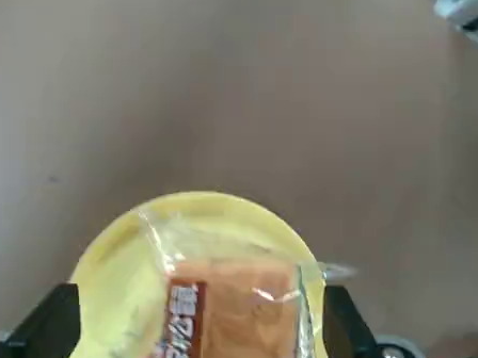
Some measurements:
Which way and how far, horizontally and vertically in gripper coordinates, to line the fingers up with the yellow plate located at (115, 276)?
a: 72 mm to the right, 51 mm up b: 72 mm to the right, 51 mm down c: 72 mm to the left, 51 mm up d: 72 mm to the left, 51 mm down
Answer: d
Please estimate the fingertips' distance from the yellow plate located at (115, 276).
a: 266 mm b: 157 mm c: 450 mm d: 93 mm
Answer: b
